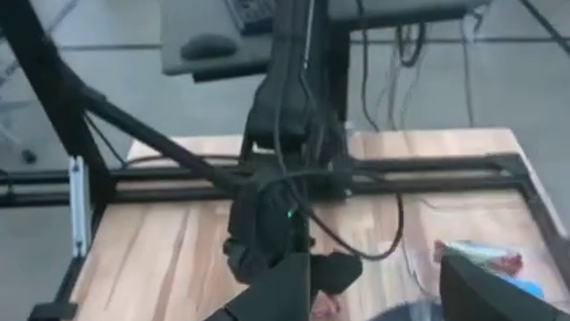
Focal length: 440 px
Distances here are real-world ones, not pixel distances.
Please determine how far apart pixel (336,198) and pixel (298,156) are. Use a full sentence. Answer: The real-world distance between pixel (336,198) and pixel (298,156) is approximately 0.298 m.
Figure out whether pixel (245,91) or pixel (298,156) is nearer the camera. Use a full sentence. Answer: Weighing pixel (298,156) against pixel (245,91) for camera distance, the nearer is pixel (298,156).
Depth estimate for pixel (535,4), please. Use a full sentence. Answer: The depth at pixel (535,4) is 3.446 m.
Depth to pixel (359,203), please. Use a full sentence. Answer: The distance between the lens and pixel (359,203) is 0.750 m.
